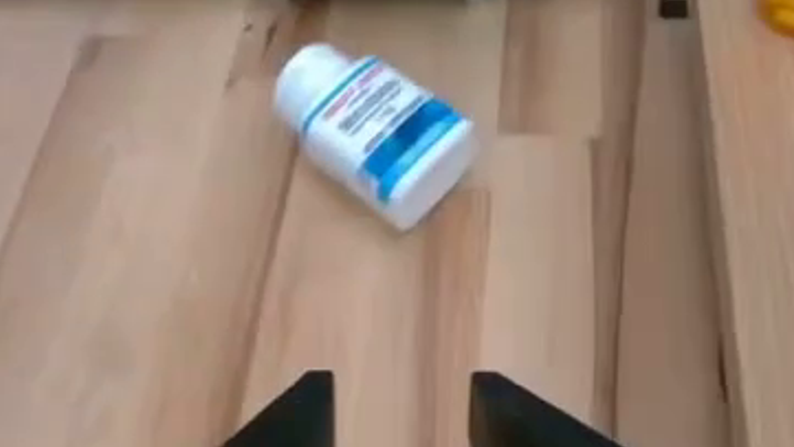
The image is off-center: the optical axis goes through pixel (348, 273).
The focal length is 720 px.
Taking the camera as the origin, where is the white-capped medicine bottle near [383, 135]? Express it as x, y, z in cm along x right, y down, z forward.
(1.7, -5.7, 29.1)
